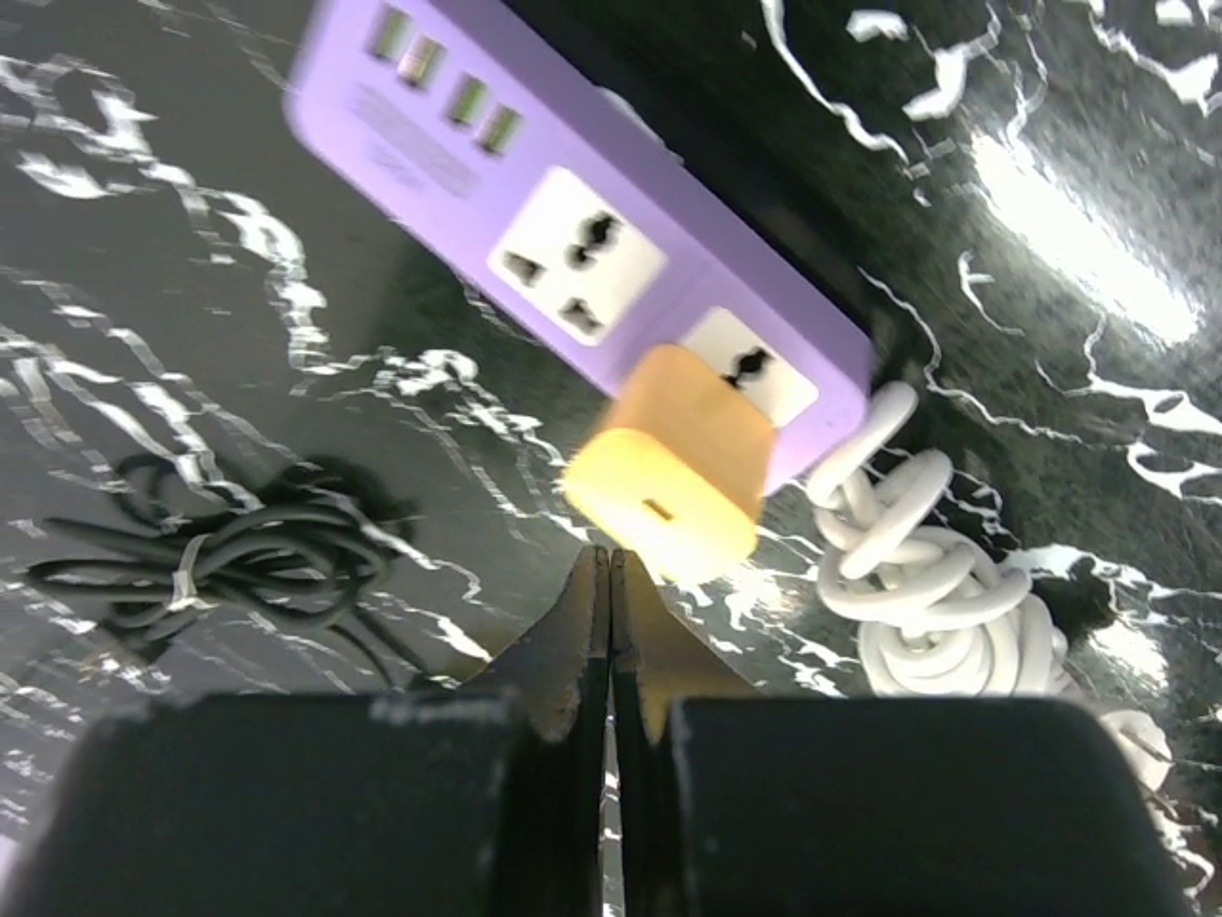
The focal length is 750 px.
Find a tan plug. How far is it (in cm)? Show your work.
Position in the image: (669, 476)
Edges: (607, 410), (754, 525)
Apparent span = √((754 − 607)² + (525 − 410)²) = 187 px
True span ≈ 4.1 cm
Depth = focal length × true span / apparent span = 750 × 4.1 / 187 = 16.4 cm
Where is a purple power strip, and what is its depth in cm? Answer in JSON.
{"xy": [443, 106], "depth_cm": 17.1}
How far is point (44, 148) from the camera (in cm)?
24.3
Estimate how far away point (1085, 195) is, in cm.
17.6
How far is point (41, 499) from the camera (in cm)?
37.0
